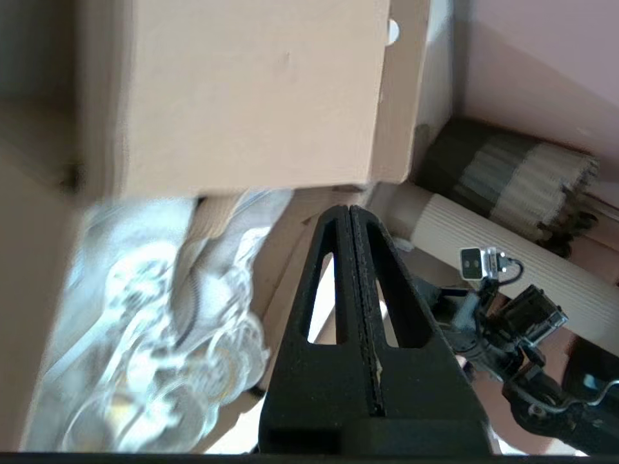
For the spot at (46,51) versus the spot at (440,133), closer to the camera is the spot at (46,51).
The range from the camera to the spot at (495,220) is 4 ft.
The camera sees the spot at (440,231) at a depth of 4 ft.
Along the camera's viewing axis, the spot at (520,191) is 4 ft out.
Measured point to point, the spot at (440,133) and the spot at (24,90) are 5 ft apart.
